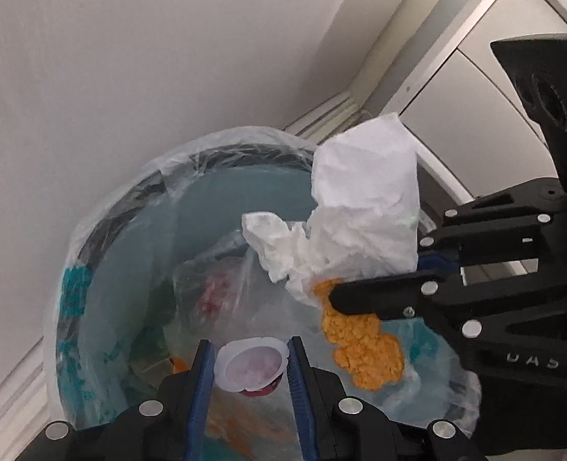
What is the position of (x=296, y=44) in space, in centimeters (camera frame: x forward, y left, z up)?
(29.2, -1.9, 19.5)

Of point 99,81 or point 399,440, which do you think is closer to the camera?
point 399,440

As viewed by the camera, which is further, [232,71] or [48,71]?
[232,71]

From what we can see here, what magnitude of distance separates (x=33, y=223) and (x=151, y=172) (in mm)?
89

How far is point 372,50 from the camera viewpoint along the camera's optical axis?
530mm

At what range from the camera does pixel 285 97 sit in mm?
385

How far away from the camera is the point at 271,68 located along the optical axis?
11.48 inches

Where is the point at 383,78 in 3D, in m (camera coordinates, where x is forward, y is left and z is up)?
(0.563, -0.204, 0.309)

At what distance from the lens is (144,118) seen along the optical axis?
19.1cm

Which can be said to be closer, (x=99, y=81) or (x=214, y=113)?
(x=99, y=81)

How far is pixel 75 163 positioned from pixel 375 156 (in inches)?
6.67

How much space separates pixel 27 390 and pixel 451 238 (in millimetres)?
389

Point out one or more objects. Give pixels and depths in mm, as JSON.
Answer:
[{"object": "small white plastic cup", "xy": [251, 363], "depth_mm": 121}]

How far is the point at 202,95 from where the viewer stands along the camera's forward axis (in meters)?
0.231

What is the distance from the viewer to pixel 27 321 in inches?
8.01

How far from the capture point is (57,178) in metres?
0.154

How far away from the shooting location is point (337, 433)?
67 mm

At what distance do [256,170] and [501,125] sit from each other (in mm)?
258
